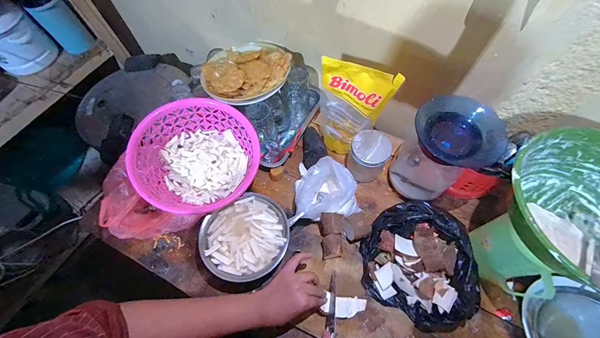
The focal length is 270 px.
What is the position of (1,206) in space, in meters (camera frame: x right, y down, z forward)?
(-1.318, 0.165, 1.177)

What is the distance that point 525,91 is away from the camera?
0.501 m

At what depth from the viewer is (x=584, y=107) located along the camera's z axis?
0.469 meters

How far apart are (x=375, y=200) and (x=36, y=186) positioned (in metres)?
1.546

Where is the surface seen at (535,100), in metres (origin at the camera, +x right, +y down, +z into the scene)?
(0.445, -0.129, 0.505)

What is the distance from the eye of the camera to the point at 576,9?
380 mm

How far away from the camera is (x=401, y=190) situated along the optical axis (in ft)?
2.117

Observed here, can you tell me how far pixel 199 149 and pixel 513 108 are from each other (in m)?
0.672

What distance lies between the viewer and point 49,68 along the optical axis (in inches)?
39.09

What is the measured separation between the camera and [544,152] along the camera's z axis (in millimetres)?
423

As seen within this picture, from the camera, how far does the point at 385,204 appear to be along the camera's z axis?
64.4 cm

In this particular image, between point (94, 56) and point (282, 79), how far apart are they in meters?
0.896

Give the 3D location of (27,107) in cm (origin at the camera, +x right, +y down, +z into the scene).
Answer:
(-92.2, -20.9, 90.3)

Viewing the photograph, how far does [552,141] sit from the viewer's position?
1.340 feet

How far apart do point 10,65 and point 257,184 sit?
99.4 cm

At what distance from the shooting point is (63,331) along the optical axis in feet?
0.923

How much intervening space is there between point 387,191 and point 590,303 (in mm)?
397

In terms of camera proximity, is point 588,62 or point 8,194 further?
point 8,194

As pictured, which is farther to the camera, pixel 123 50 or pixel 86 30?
pixel 123 50

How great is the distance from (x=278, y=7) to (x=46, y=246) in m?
1.421

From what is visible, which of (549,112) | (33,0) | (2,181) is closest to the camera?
(549,112)

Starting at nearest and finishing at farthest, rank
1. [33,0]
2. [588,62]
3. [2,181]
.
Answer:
[588,62]
[33,0]
[2,181]

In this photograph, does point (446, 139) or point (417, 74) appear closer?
point (446, 139)
